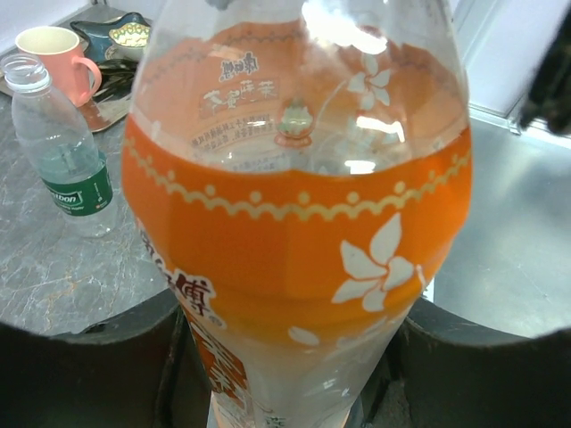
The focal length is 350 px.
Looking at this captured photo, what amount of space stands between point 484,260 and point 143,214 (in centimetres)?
57.0

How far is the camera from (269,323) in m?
0.061

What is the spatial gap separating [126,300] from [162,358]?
38.1 centimetres

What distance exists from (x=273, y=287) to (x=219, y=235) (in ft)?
0.040

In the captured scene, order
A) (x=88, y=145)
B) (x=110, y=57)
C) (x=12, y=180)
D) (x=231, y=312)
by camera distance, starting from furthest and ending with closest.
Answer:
(x=110, y=57), (x=12, y=180), (x=88, y=145), (x=231, y=312)

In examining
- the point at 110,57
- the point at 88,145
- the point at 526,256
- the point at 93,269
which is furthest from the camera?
the point at 110,57

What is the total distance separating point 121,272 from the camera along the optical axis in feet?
1.405

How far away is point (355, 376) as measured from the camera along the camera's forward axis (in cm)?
8.4

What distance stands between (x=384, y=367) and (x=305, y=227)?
0.167 feet

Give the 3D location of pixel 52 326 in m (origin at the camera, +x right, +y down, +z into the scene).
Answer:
(-0.260, 0.121, 0.378)

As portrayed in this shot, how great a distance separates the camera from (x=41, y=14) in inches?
29.08

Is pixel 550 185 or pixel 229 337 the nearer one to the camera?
pixel 229 337

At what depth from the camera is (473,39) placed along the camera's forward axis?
63.7cm

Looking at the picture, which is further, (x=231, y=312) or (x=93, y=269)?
(x=93, y=269)

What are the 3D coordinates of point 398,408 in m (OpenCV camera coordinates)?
(0.025, 0.045, 0.081)

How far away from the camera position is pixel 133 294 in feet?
1.359

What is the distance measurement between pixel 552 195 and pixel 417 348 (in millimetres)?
747

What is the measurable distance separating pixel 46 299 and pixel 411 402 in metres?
0.445

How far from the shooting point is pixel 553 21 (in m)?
0.621

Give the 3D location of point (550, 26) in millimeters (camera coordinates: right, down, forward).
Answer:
(471, -343, 627)

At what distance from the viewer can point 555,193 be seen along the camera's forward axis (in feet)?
2.139

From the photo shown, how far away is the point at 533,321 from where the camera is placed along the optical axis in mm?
476

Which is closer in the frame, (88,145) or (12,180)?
(88,145)
